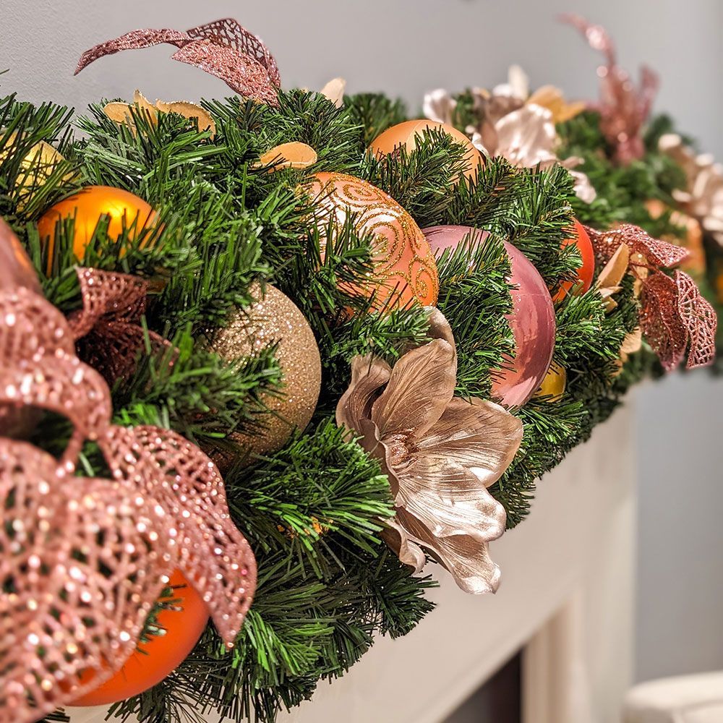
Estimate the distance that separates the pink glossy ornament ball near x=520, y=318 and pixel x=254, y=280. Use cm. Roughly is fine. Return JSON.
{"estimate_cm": 22}
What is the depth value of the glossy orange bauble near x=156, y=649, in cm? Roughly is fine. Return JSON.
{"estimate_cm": 60}
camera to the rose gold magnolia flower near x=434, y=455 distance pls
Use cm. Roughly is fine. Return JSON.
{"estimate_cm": 73}
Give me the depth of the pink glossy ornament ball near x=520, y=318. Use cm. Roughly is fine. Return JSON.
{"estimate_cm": 79}
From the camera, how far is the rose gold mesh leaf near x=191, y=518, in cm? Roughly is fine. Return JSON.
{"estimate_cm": 56}
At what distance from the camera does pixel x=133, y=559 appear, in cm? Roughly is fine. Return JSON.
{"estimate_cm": 53}
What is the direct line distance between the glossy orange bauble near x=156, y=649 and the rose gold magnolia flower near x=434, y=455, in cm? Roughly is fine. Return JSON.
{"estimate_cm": 20}
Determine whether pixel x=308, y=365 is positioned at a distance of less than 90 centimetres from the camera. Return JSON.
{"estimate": true}
